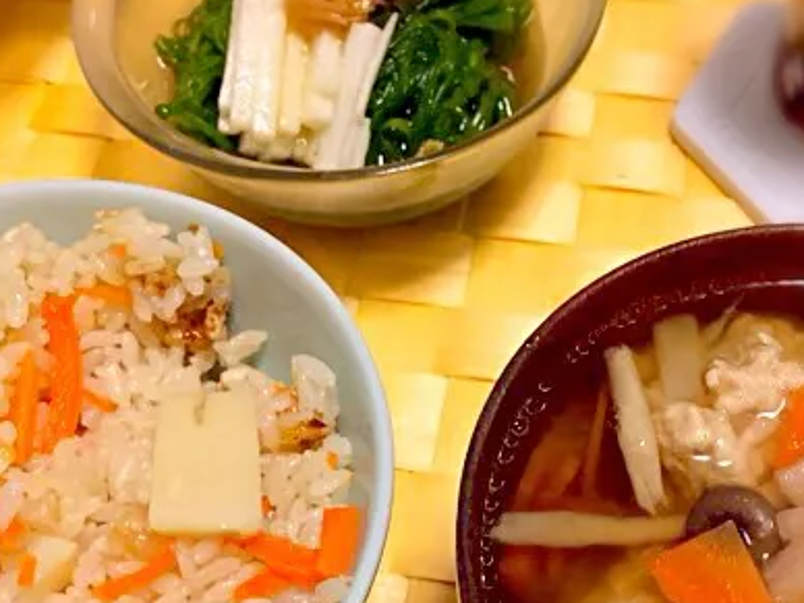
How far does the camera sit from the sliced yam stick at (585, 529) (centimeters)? 36.3
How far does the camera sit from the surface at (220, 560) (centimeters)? 37.0
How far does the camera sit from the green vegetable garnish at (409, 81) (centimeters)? 43.1
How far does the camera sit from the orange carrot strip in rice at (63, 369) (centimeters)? 39.0
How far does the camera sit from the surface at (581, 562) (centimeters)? 36.1
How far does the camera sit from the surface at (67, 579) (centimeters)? 36.8
